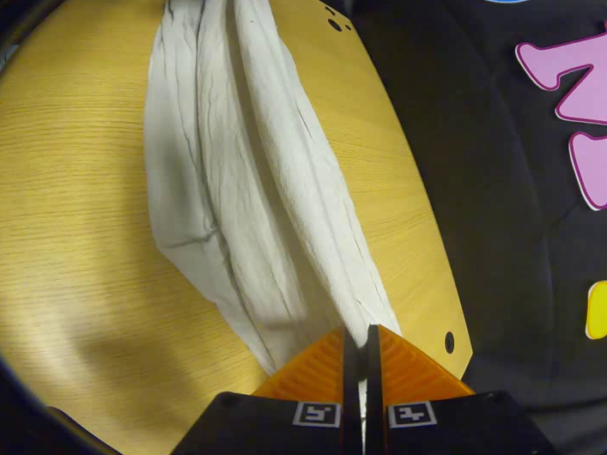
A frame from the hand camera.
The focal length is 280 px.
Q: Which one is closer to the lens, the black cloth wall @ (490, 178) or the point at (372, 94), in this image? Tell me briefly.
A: That would be the black cloth wall @ (490, 178).
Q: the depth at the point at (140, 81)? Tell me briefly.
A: It's roughly 6.7 inches from the lens.
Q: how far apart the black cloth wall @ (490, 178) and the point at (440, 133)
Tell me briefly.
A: Around 6.1 inches.
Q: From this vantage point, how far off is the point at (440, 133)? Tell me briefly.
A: That's 19.4 inches.
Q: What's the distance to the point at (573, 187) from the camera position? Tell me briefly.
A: Roughly 11.5 inches from the viewpoint.
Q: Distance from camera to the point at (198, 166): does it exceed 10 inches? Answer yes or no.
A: no
